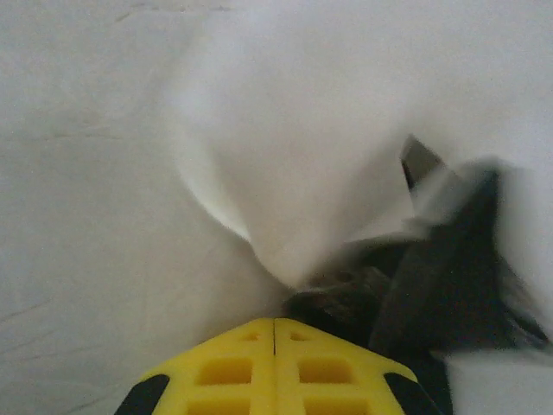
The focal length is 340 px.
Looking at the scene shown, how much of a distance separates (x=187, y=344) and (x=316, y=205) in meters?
0.051

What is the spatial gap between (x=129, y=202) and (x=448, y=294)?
0.072 m

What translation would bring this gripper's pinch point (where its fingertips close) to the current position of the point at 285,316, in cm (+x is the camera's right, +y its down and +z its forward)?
(0.3, -0.5, 0.4)

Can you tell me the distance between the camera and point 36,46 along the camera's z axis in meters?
0.063

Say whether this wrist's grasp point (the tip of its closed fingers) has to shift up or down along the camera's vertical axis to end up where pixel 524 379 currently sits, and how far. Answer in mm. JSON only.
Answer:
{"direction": "down", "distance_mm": 60}

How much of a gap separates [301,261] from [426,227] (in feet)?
0.120

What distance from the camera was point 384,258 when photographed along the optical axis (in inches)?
3.38

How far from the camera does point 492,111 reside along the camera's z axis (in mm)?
142

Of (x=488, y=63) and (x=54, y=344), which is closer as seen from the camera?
(x=54, y=344)

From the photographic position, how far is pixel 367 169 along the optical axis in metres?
0.107

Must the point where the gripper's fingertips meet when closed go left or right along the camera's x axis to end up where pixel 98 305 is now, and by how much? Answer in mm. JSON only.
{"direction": "left", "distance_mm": 38}

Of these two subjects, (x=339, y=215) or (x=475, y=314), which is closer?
(x=475, y=314)

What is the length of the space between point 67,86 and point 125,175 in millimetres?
20

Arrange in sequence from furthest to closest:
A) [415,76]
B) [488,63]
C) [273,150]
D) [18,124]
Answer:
[488,63] > [415,76] > [273,150] > [18,124]

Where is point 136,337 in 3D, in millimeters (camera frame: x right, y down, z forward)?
(-31, 30, 78)

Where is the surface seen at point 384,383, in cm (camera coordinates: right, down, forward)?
(2.0, 3.1, 6.0)

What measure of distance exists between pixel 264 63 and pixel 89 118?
0.145ft

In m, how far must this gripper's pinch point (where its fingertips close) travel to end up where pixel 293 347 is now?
0.021

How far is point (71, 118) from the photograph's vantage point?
0.219 feet

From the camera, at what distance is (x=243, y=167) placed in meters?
0.087

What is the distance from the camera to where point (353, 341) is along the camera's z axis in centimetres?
9.0

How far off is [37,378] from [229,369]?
3.9 centimetres

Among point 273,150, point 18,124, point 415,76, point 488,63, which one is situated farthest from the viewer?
point 488,63

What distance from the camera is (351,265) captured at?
0.093 meters

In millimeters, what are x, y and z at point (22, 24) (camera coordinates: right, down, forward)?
(-45, -34, 62)

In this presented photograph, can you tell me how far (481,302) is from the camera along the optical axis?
0.072 meters

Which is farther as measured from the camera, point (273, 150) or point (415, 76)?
point (415, 76)
